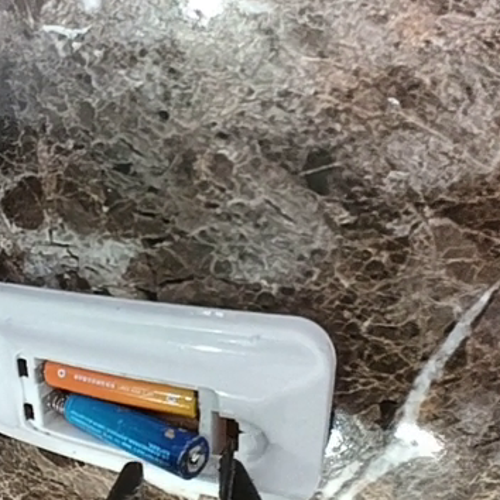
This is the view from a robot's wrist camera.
To tow the blue battery at (x=147, y=438) closer to the centre of the photo, which side of it should the rope be tied to, left or right? -> right
Is the blue battery at (x=147, y=438) more or less of a hazard to an arm working on the right side of the view than to one on the left? -> less
